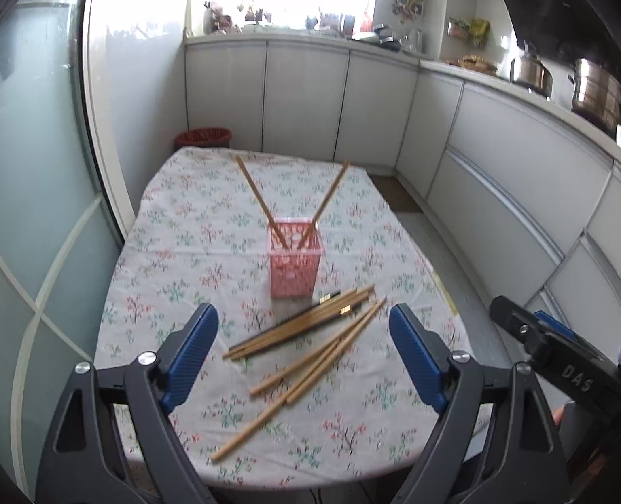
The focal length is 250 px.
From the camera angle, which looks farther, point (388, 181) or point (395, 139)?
point (388, 181)

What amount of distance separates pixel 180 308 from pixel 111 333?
0.127 metres

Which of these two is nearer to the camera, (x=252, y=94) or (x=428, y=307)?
(x=428, y=307)

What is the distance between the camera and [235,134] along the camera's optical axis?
1121 millimetres

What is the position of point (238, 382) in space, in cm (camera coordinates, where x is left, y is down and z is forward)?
(8.9, 16.6, 27.5)

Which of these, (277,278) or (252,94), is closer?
(277,278)

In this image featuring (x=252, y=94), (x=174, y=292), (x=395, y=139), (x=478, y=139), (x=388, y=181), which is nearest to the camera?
(x=174, y=292)

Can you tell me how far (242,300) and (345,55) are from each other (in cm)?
117.2

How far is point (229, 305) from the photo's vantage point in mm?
359

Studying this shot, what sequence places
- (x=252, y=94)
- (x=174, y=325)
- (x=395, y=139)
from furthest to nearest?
1. (x=395, y=139)
2. (x=252, y=94)
3. (x=174, y=325)

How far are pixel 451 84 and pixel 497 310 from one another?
44.66 inches

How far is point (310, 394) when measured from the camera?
27.6cm

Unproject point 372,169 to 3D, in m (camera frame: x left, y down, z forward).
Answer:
(-0.374, -0.492, 1.407)

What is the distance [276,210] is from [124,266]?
0.346 meters

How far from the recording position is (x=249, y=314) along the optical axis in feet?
1.161

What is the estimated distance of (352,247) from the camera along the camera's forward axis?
1.607 feet

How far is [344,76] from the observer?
0.983m

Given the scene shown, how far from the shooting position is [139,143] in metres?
0.594

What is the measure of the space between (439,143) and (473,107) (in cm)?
27.1

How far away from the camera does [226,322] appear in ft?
1.106

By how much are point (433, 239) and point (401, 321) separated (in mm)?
1114

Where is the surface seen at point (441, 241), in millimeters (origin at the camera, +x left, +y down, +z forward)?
(-623, -47, 1072)

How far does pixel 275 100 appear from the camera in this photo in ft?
3.377
